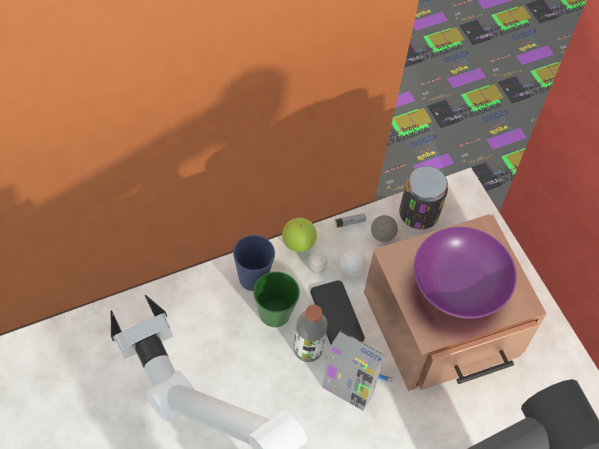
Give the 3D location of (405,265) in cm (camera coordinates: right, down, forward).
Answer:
(20.2, 7.8, 205.0)

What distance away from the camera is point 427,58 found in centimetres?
336.3

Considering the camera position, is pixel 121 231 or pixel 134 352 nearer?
pixel 134 352

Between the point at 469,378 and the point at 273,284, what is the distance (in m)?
0.43

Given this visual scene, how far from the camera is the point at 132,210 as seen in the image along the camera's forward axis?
2.58 metres

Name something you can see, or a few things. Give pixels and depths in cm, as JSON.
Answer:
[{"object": "jar", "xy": [423, 197], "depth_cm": 219.2}, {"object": "bowl", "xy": [465, 272], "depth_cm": 204.4}]

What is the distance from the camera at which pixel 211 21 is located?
2.14 meters

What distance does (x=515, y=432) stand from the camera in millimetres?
1527

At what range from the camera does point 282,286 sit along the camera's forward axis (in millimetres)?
2147

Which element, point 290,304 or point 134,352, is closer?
point 134,352

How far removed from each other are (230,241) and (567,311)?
0.92 metres

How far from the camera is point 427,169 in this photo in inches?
87.65

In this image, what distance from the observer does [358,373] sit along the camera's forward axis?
6.407 feet

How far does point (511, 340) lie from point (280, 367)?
449 mm

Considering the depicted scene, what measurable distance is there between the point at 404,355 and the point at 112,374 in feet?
1.86

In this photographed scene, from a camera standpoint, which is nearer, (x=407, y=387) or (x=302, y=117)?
(x=407, y=387)

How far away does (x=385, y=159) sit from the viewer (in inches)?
124.17

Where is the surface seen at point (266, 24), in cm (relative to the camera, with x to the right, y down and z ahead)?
(-6.9, -41.4, 221.8)
